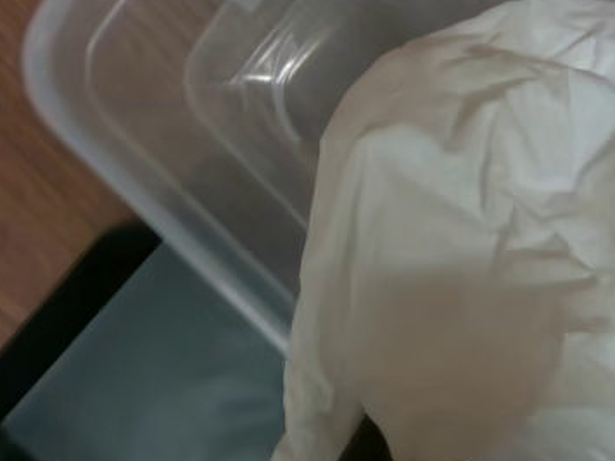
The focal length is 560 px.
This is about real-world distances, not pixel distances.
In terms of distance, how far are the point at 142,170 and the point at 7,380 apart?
11.3 cm

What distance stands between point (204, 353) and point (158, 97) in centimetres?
11.2

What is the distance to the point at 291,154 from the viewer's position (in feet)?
0.76

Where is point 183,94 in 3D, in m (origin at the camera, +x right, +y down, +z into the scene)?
(-0.048, -0.055, 0.238)

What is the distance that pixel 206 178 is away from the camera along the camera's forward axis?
242 millimetres

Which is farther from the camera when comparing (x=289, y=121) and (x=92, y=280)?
(x=92, y=280)

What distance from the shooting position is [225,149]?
0.24 meters

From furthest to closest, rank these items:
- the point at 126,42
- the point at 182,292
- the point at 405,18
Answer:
the point at 182,292, the point at 126,42, the point at 405,18

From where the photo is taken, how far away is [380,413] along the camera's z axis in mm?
87

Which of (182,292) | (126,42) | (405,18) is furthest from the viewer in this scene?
(182,292)

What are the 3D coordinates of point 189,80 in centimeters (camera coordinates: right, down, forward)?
(-4.6, -6.0, 23.6)

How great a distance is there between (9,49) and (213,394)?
6.77 inches

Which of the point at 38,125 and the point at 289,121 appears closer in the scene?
the point at 289,121

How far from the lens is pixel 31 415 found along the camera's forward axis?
0.29 metres

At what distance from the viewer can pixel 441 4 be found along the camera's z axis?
0.21 m

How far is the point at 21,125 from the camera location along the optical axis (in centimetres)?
26.4

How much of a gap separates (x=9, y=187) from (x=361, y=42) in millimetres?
168

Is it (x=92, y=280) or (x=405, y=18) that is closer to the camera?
(x=405, y=18)

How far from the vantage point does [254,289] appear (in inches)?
9.79

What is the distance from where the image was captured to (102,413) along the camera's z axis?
282 millimetres

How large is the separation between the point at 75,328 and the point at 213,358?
64 millimetres

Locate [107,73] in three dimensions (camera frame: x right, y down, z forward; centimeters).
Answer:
(-7.9, -6.4, 24.3)

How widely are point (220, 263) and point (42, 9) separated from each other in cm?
12.6
